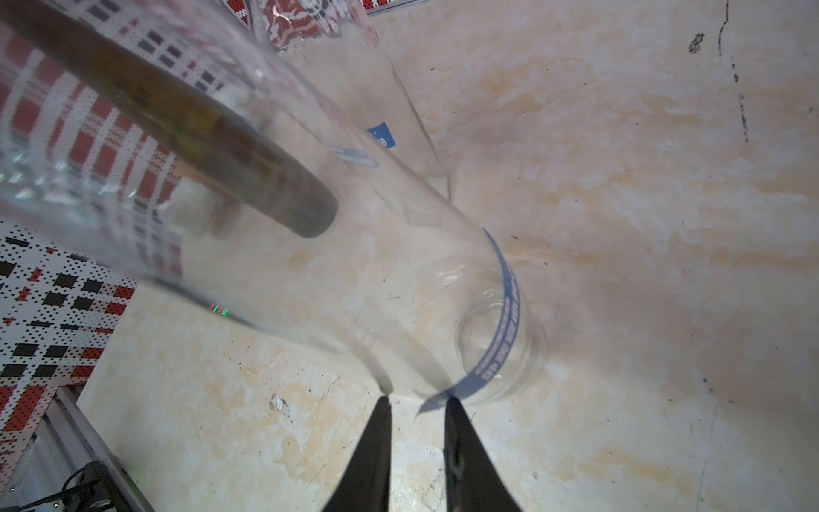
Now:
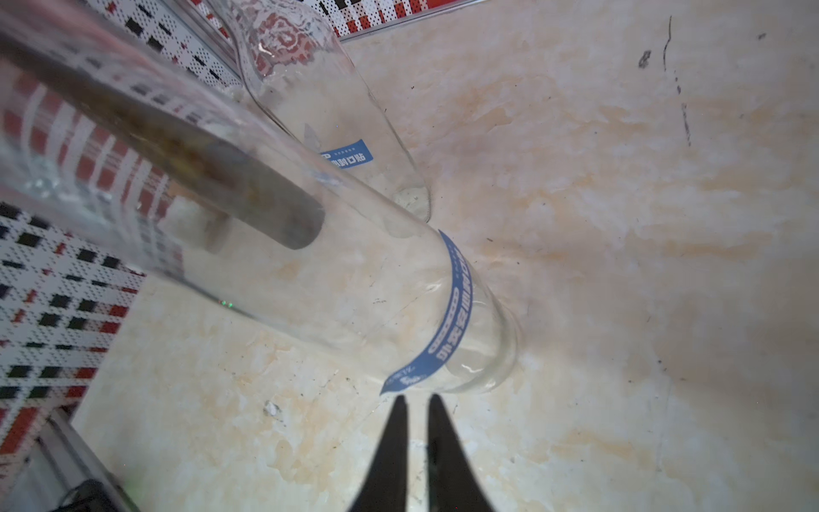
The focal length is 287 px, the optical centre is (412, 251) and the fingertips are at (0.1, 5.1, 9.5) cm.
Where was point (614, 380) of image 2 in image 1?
[651, 397]
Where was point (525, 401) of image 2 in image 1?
[550, 413]
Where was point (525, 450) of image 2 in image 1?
[550, 466]
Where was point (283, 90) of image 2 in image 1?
[300, 64]
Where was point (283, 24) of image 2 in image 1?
out of view
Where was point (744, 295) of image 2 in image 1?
[807, 312]
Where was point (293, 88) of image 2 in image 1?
[311, 62]
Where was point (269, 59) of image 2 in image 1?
[286, 28]
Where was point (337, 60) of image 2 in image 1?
[359, 32]
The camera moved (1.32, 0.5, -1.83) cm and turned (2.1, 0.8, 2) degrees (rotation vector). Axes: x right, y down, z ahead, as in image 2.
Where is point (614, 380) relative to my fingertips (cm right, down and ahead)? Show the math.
Match in image 1: (651, 397)
Lens distortion: small
With the camera's turn undone = (651, 397) rotated by (-2.1, -0.8, -2) degrees = (654, 400)
Parallax in x = 654 − 614 = 40 px
Pixels from centre = 654 − 412 = 242 px
Depth = (focal length × move right − pixels from centre × move ahead) / parallax = (287 × 1.32 − 242 × (-1.83)) / 40 = (378.84 − (-442.86)) / 40 = 821.7 / 40 = 20.5 cm
Right of the camera ≈ 14.4 cm
Down from the camera ≈ 8.7 cm
From the fingertips = (right, down, depth) − fingertips = (14.4, 8.7, 20.5) − (0.1, 5.1, 9.5) = (14.3, 3.6, 11.0) cm
Would the fingertips close on that exact spot? no
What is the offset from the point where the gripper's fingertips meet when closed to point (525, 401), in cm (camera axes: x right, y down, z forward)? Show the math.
Match in image 1: (550, 413)
Lens distortion: small
With the camera's turn undone = (550, 413) rotated by (-2.1, -0.8, -2) degrees = (554, 421)
Parallax in x = 554 − 525 = 29 px
Pixels from centre = 554 − 412 = 142 px
Depth = (focal length × move right − pixels from centre × move ahead) / parallax = (287 × 1.32 − 142 × (-1.83)) / 29 = (378.84 − (-259.86)) / 29 = 638.7 / 29 = 22.0 cm
Right of the camera ≈ 8.7 cm
Down from the camera ≈ 10.7 cm
From the fingertips = (right, down, depth) − fingertips = (8.7, 10.7, 22.0) − (0.1, 5.1, 9.5) = (8.6, 5.6, 12.5) cm
Would the fingertips close on that exact spot? no
